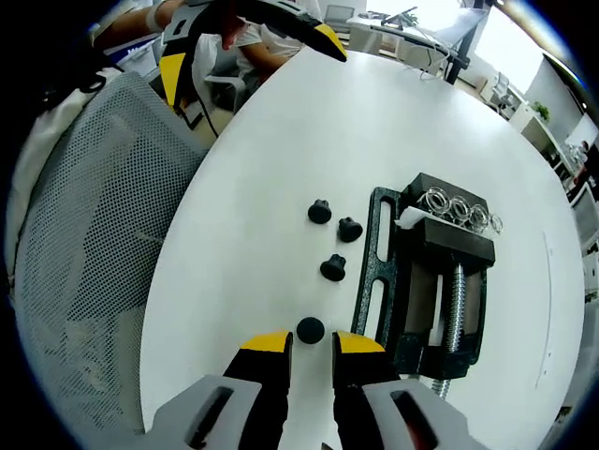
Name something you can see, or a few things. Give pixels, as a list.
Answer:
- chair [84, 234]

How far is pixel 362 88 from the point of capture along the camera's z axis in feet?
0.834

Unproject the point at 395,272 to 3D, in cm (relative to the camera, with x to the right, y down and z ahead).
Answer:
(6.9, 2.8, 14.4)

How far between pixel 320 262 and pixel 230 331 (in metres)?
0.089

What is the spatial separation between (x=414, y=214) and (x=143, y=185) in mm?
257

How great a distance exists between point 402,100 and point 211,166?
1.023 feet

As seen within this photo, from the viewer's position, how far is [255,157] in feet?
0.627

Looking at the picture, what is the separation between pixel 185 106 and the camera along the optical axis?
1.176m

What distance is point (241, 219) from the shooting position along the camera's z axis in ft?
0.543

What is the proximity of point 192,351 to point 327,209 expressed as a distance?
0.163 metres

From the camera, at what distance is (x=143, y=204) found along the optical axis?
16.0cm

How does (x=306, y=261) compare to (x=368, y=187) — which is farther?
(x=368, y=187)

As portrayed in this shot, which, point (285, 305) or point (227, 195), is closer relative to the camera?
point (285, 305)

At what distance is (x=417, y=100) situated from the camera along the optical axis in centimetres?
25.5

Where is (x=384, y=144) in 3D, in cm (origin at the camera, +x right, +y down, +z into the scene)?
(8.9, -10.7, 20.1)

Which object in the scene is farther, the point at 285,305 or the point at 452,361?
the point at 285,305

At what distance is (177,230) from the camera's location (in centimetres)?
16.2

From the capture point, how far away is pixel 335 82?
0.258m
